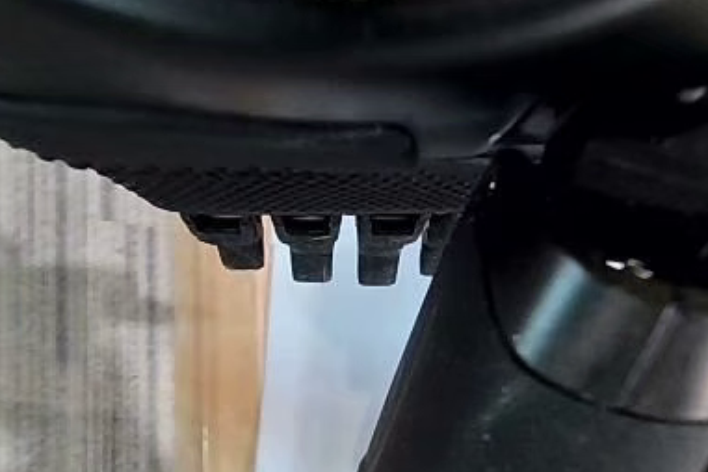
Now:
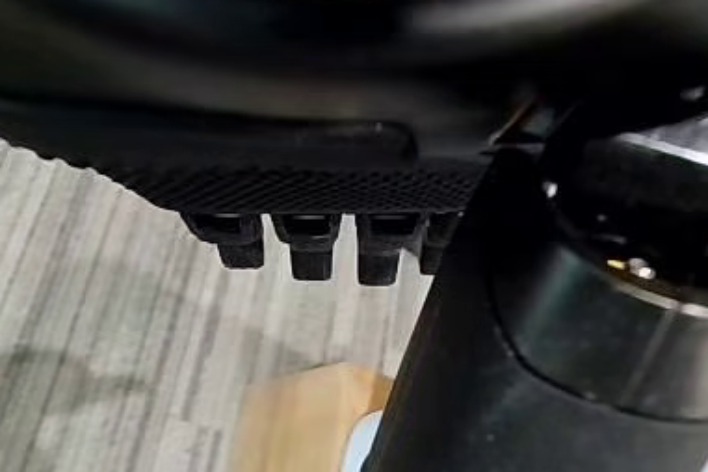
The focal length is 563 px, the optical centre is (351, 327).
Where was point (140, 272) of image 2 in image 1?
hidden
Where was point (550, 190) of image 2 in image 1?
on the gripper
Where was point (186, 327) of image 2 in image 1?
hidden
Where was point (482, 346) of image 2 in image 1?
on the gripper
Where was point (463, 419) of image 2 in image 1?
on the gripper
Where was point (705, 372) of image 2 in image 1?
on the gripper
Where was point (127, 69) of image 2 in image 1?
on the gripper
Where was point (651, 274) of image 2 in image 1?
on the gripper
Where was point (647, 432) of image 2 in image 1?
on the gripper
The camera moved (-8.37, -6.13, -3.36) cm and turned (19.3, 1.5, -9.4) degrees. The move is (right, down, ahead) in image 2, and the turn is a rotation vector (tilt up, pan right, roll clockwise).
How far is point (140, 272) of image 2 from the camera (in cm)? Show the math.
In image 1: hidden, so can't triangulate
Estimated depth ~ 60.0 cm
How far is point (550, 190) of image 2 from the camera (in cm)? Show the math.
In image 1: it moves with the camera, so can't triangulate
Estimated depth ~ 6.8 cm
